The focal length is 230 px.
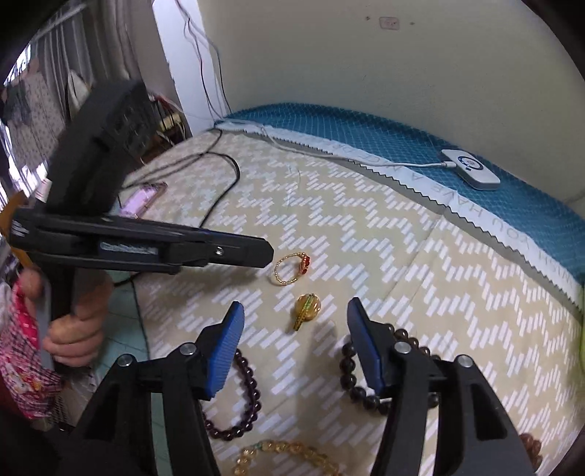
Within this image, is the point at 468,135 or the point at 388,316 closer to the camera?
the point at 388,316

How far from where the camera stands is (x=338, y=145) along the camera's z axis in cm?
30.6

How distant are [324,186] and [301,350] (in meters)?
0.168

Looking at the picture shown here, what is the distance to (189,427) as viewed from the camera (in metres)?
0.041

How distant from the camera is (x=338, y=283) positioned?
0.154m

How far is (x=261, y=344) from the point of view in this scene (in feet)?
0.435

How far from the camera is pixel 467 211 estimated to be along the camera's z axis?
0.591ft

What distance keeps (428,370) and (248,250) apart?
11.3cm

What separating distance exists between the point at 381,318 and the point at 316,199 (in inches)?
5.21

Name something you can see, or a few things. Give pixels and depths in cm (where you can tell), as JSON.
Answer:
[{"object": "yellow bead bracelet", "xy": [289, 458]}, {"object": "pink-cased phone", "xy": [143, 200], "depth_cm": 28.4}, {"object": "round amber pendant", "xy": [307, 311], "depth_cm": 13.8}, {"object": "maroon bead bracelet", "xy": [238, 403]}, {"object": "gold beaded ring", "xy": [291, 269]}, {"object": "dark brown bead bracelet", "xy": [366, 381]}]

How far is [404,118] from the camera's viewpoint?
30.6cm

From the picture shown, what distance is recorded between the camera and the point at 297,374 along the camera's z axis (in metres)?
0.117

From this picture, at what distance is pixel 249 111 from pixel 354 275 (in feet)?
1.878

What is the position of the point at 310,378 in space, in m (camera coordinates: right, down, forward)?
(0.008, 0.073, 0.114)

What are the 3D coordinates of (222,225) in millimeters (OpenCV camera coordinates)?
(-74, -24, 218)

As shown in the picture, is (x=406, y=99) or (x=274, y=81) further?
(x=274, y=81)

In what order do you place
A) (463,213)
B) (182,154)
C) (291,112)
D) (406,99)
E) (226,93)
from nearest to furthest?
(463,213) < (406,99) < (182,154) < (291,112) < (226,93)

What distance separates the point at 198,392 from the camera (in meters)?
0.059
